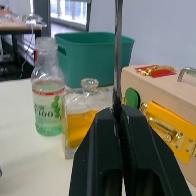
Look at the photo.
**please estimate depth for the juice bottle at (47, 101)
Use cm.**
36.8cm.

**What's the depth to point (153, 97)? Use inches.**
14.3in.

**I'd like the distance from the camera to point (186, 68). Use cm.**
36.8cm.

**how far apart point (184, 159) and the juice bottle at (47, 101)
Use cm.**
26.2cm.

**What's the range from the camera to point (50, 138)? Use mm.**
396mm.

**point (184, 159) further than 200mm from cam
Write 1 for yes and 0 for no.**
1

